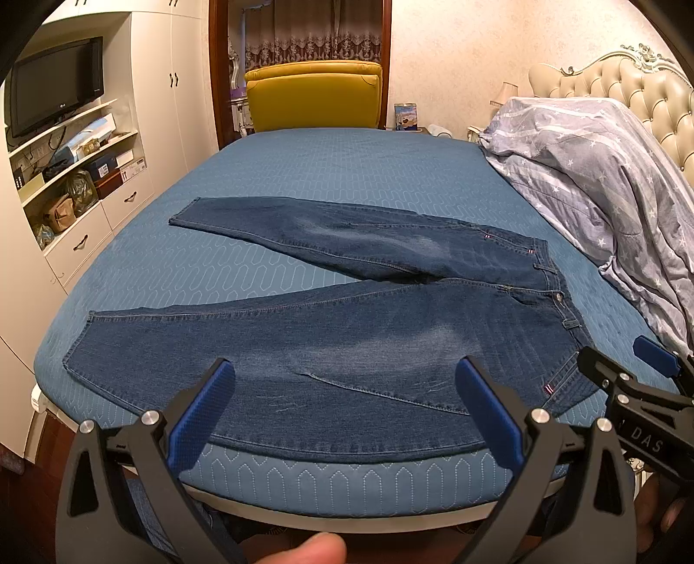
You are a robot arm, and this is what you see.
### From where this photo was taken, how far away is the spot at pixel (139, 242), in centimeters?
58.1 cm.

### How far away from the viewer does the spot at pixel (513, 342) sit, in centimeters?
Around 36.2 cm.

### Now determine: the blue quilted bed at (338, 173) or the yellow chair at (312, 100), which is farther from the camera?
The yellow chair is farther.

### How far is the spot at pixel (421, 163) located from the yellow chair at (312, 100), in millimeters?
Roughly 951 mm in a straight line.

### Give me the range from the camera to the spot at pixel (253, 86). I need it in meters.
The spot at pixel (253, 86) sits about 1.316 m away.

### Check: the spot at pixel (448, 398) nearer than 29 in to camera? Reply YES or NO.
YES.

